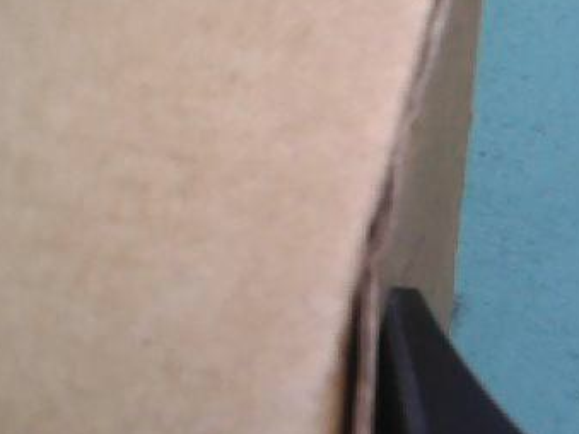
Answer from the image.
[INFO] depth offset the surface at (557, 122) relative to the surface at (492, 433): 20.5 cm
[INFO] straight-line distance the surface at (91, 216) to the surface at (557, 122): 23.6 cm
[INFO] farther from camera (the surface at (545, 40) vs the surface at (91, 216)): the surface at (545, 40)
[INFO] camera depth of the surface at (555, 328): 26.3 cm
